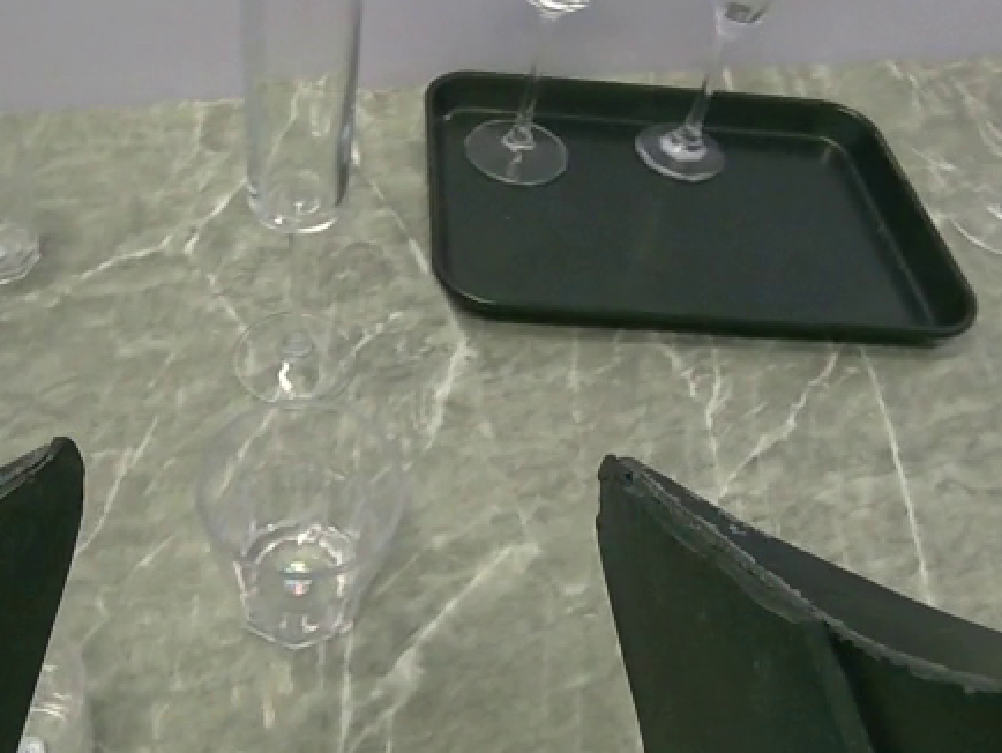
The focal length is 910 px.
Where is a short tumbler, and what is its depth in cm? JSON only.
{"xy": [301, 490], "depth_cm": 46.0}
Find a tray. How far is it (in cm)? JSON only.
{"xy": [809, 241], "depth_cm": 61.9}
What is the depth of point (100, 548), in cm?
43.3
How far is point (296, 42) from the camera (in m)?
0.346
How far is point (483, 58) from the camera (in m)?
0.695
